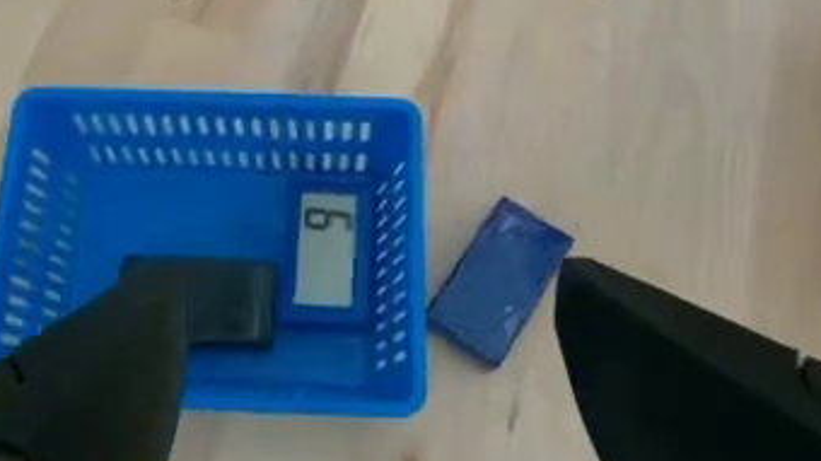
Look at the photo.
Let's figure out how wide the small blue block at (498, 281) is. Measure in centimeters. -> I'd put it at 3.4cm.
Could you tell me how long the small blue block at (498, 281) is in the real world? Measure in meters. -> About 0.059m, I think.
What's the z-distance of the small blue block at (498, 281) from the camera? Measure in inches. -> Close to 12.1in.
